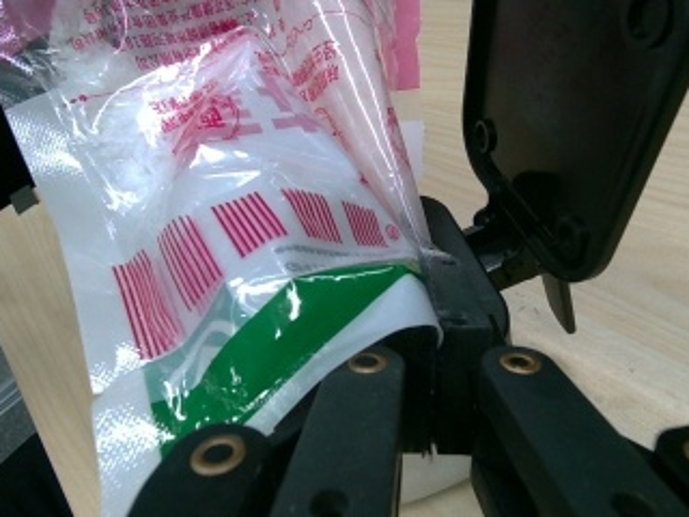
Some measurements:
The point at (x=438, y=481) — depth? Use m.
Approximately 0.170 meters.
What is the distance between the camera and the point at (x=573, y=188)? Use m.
Approximately 0.103 meters.
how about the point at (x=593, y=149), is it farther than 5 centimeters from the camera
Yep.
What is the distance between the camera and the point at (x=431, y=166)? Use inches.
Approximately 11.8 inches.
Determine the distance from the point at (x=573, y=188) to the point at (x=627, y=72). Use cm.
Approximately 3.0 centimeters.
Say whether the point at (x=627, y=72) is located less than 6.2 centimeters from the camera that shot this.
Nope.
